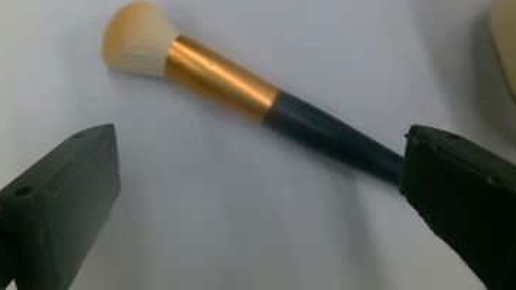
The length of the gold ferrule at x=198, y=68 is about 5 cm.
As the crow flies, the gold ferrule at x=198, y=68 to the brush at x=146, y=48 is 2 cm.
